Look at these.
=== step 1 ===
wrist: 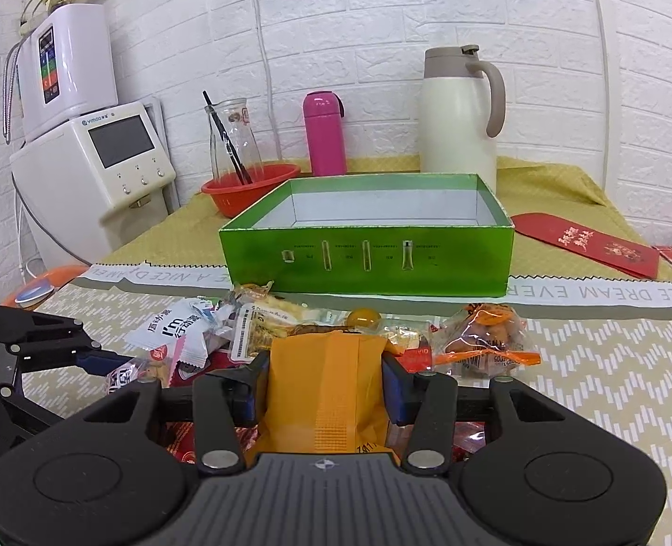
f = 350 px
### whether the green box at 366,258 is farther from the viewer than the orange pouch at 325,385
yes

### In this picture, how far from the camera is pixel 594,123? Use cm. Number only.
48.4

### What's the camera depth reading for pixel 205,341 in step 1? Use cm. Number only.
22.5

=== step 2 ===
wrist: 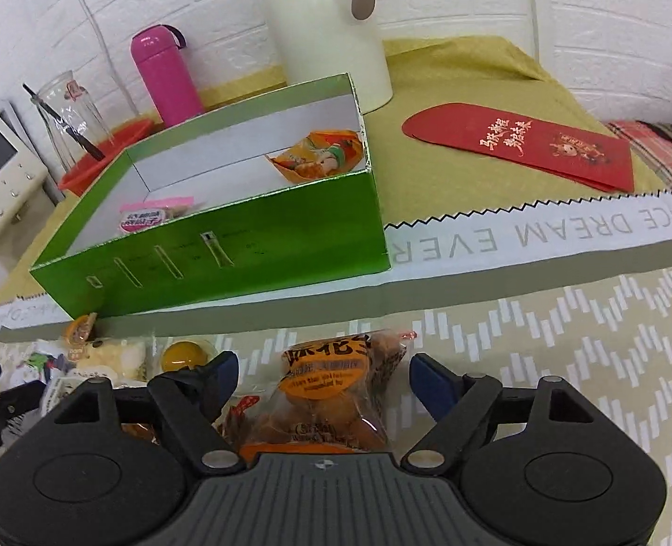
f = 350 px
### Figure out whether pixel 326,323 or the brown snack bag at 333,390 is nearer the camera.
brown snack bag at 333,390

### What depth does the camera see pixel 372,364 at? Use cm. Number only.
12.4

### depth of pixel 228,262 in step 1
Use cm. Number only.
35.3

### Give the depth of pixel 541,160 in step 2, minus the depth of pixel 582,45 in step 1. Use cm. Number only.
-17.0

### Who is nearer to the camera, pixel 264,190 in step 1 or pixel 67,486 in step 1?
pixel 67,486 in step 1

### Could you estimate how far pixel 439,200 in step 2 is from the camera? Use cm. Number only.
24.3

